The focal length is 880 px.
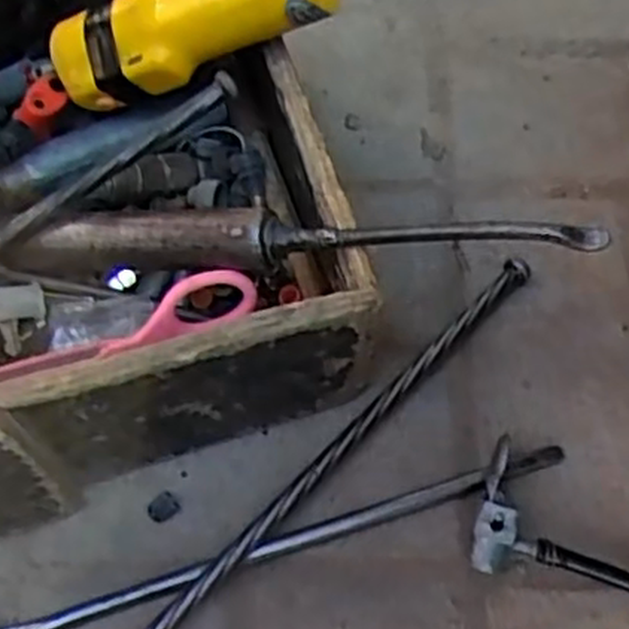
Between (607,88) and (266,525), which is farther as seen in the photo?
(607,88)

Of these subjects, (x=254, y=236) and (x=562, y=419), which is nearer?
(x=254, y=236)

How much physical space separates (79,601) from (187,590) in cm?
4.8

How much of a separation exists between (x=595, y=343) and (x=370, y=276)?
0.152 meters

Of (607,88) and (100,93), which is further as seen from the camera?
(607,88)

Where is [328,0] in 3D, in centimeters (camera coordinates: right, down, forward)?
(0.6, -12.7, 35.1)

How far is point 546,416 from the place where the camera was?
41.6 centimetres

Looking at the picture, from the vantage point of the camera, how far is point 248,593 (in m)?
0.384

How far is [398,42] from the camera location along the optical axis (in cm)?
50.8

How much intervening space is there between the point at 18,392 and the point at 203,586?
11.9cm

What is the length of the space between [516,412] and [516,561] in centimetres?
6.9

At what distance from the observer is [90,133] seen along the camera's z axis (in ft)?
1.397

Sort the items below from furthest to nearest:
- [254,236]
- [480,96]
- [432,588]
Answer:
[480,96] > [432,588] > [254,236]

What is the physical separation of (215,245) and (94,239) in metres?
0.056

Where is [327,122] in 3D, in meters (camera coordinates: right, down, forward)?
(0.007, -0.108, 0.491)

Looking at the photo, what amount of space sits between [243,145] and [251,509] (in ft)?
0.578

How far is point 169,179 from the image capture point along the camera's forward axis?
43.2cm

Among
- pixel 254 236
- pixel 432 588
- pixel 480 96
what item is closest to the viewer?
pixel 254 236

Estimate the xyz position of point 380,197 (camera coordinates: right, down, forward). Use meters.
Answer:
(0.036, -0.063, 0.473)

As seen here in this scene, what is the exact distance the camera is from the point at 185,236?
359 millimetres

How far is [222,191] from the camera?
43.0 centimetres

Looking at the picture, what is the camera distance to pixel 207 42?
374mm

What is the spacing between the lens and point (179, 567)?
1.275 feet
